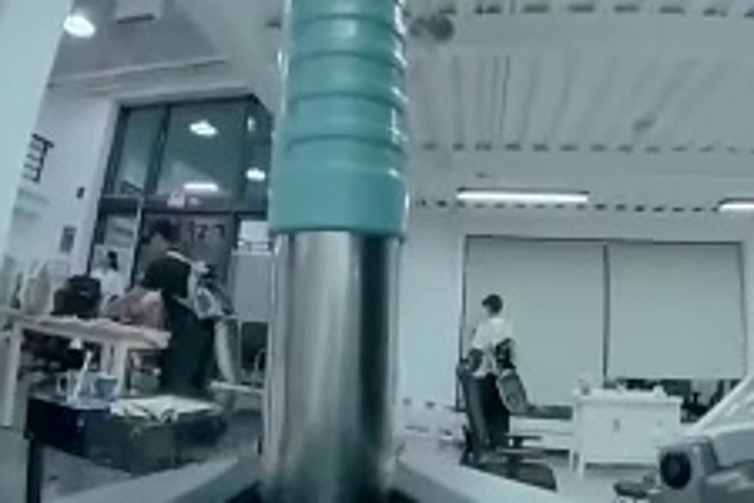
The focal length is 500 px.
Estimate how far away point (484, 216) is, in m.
6.039
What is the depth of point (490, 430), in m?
4.981
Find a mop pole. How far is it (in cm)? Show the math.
Pixel: (340, 115)
Edge pixels: (269, 383), (393, 386)
Size in the image = √((393 − 269)² + (386 − 383)²) = 124 px
Physical size ≈ 2.1 cm
Depth = focal length × physical size / size in the image = 500 × 2.1 / 124 = 8.5 cm
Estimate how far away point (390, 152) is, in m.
0.085
